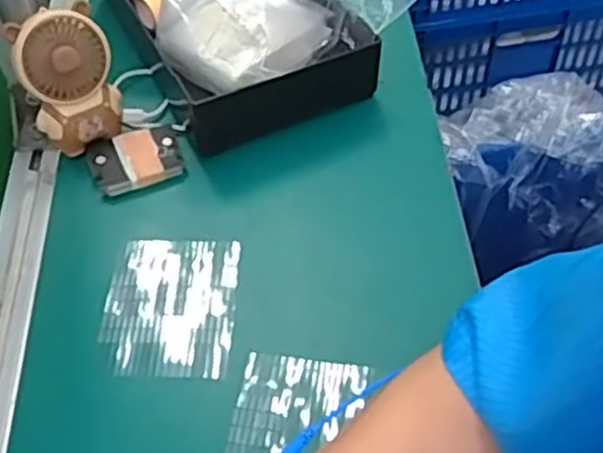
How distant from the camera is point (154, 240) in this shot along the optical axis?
0.56m

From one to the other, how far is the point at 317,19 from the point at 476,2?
25.81 inches

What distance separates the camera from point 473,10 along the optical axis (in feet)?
3.99

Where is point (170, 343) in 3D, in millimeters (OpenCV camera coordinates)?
(-84, 75, 503)

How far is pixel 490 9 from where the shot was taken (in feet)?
4.00

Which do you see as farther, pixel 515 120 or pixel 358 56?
pixel 515 120

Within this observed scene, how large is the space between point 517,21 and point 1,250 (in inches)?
37.50

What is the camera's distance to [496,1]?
3.987 feet

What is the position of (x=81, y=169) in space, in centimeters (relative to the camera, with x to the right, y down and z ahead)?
(-16.7, -4.4, 58.6)

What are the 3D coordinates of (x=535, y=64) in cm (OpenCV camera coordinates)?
(40.3, -27.9, 133.7)

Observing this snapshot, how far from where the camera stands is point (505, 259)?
0.83 m

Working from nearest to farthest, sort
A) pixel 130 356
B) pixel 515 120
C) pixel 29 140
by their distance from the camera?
1. pixel 130 356
2. pixel 29 140
3. pixel 515 120

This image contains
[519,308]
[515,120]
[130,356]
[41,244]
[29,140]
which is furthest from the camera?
[515,120]

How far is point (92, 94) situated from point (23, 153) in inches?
3.38

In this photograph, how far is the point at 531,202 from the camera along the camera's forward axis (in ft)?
2.63

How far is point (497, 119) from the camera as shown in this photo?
0.80m

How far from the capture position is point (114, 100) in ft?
1.95

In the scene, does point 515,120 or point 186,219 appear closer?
point 186,219

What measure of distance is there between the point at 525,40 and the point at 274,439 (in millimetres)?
1007

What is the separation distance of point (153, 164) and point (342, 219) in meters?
0.15

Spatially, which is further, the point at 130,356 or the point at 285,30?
the point at 285,30

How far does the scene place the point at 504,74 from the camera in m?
1.34

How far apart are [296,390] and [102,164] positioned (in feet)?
0.76
